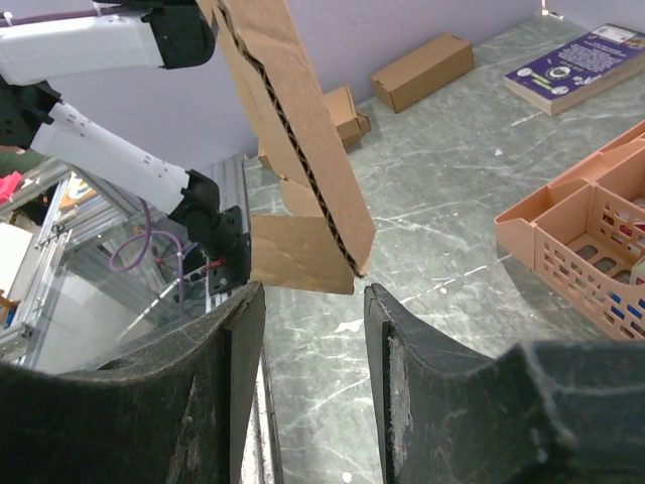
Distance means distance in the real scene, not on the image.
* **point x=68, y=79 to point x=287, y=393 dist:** 70.8 centimetres
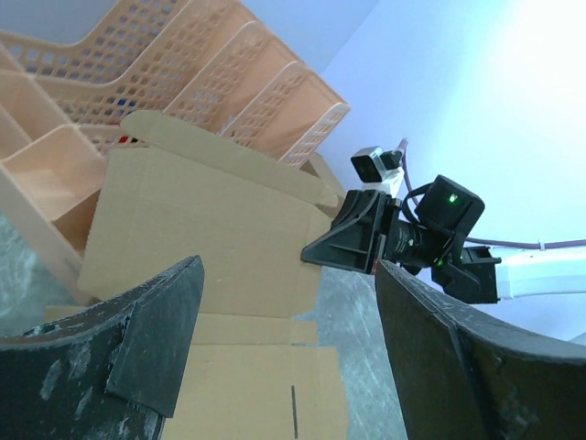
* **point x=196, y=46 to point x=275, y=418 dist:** 51.9 centimetres
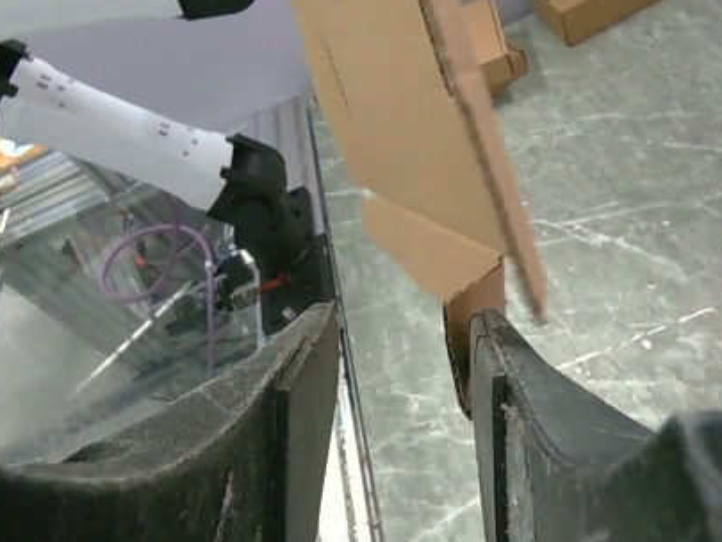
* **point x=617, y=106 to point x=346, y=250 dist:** 33.6 centimetres
